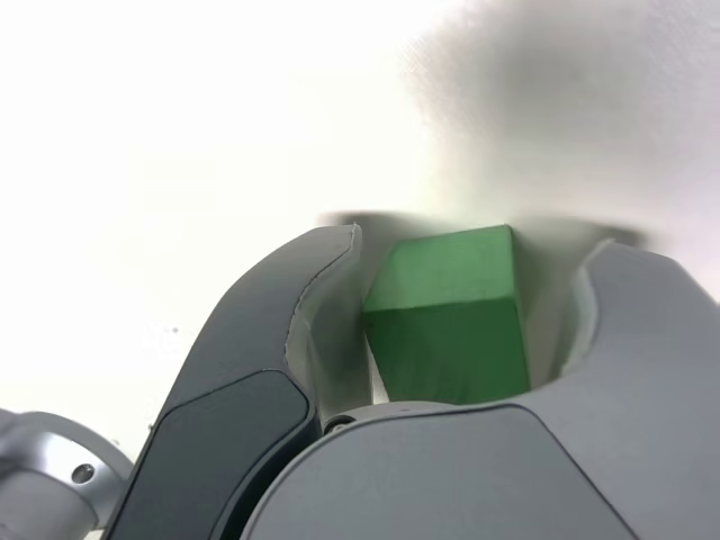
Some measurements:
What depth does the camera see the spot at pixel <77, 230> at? It's roughly 18.6 cm from the lens.
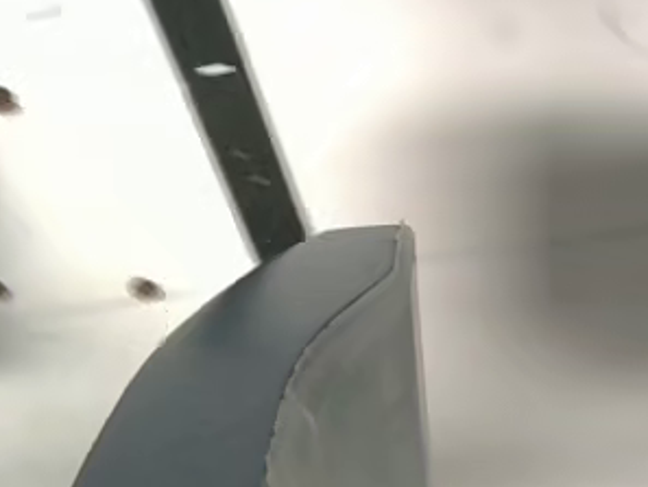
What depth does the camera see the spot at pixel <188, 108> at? It's roughly 24.2 cm from the lens.
